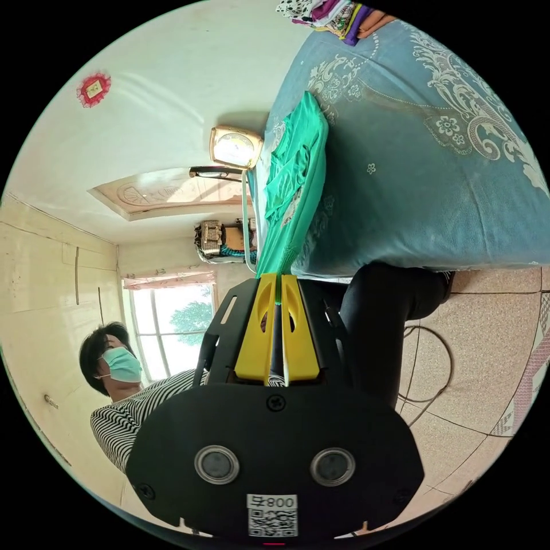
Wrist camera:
Question: Camera distance of the point at <221, 195>?
A: 10.1 feet
B: 6.0 feet
Answer: B: 6.0 feet

Question: What's the depth to the point at <395, 298>?
A: 3.8 feet
B: 0.9 feet
C: 2.3 feet
D: 1.4 feet
Answer: B: 0.9 feet

Question: Hey, which is nearer the camera, the point at <159, 325> or the point at <407, 359>?
A: the point at <159, 325>
B: the point at <407, 359>
Answer: B: the point at <407, 359>

Question: Give me the range from the camera to the point at <235, 360>.
A: 2.2 feet
B: 0.2 feet
C: 1.0 feet
D: 0.5 feet
Answer: B: 0.2 feet

Question: What's the 3D distance the point at <221, 195> to the point at <395, 298>?
A: 12.9 feet
B: 2.0 feet
C: 3.7 feet
D: 7.0 feet
Answer: D: 7.0 feet

Question: What is the Euclidean distance between the point at <159, 325> and the point at <407, 359>?
A: 21.4 feet
B: 13.1 feet
Answer: B: 13.1 feet

Question: Work out which of the point at <168, 224> and the point at <195, 195> is closer to the camera.
A: the point at <168, 224>
B: the point at <195, 195>
Answer: B: the point at <195, 195>

Question: How far do you reckon the point at <235, 360> is from the point at <168, 224>?
A: 9.4 feet
B: 14.3 feet
Answer: A: 9.4 feet

